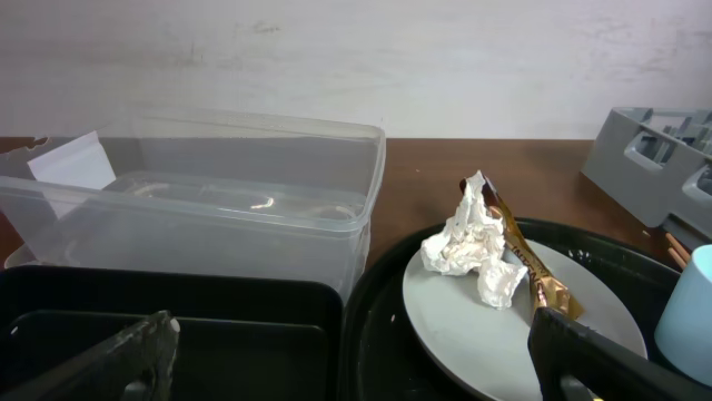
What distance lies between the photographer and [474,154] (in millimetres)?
602

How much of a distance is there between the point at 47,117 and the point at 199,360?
52.7 centimetres

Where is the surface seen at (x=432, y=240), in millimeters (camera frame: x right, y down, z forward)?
(68, 35, 327)

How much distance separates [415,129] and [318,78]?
0.618 ft

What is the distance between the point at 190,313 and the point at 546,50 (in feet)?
2.079

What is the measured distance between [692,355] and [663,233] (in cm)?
23.3

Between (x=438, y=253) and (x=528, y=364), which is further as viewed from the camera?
(x=438, y=253)

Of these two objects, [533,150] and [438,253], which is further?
[533,150]

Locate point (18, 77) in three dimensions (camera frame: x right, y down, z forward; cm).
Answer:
(-48.9, -17.9, 51.8)

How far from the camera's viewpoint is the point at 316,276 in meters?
0.283

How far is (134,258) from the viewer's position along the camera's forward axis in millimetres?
300

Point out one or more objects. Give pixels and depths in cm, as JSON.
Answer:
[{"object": "crumpled tissue", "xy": [473, 245], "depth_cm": 32.4}, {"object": "foil wrapper", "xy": [534, 273], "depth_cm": 30.7}, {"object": "plate", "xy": [488, 345], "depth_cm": 28.5}]

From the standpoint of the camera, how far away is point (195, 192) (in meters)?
0.444

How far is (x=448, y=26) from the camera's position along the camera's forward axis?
1.802ft

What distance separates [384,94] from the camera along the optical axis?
1.947ft

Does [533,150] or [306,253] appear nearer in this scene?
[306,253]

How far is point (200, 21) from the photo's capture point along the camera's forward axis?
50.6 cm

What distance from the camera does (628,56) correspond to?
60.9 cm
